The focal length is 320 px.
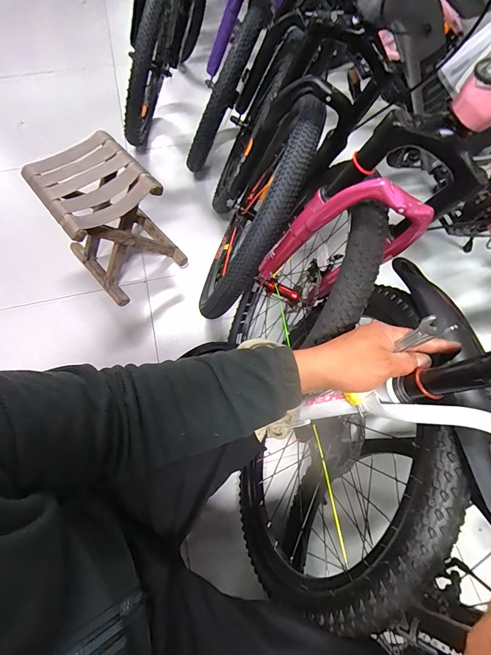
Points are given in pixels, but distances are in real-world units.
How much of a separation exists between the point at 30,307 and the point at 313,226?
2.789 ft

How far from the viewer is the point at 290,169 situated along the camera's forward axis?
0.527 m

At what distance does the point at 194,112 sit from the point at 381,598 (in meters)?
1.662

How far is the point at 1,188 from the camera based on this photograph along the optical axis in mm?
1024

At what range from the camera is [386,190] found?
41.8cm

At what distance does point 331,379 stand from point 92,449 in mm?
244

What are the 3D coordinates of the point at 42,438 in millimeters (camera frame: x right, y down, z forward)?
(-165, 90, 264)

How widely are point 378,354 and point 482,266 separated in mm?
991

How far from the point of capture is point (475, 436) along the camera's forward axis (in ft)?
1.053

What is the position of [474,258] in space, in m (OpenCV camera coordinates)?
(0.762, -0.229, 1.076)

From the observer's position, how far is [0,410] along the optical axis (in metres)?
0.249

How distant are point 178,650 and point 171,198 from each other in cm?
114.9

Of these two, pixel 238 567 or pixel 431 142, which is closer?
pixel 431 142

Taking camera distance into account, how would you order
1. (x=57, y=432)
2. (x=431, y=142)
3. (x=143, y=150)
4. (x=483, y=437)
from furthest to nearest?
(x=143, y=150) > (x=431, y=142) > (x=483, y=437) > (x=57, y=432)

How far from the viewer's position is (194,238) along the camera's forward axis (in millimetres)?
1075

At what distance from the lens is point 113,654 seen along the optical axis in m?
0.258

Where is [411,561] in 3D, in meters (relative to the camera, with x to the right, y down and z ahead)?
(0.172, 0.242, 0.335)

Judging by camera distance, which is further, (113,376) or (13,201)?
(13,201)

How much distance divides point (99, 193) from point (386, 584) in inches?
34.47

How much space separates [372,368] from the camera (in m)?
0.340

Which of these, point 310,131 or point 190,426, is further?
point 310,131

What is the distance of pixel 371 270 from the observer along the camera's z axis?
440 mm

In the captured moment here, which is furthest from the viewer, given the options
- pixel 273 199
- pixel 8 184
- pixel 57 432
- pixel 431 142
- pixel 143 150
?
pixel 143 150
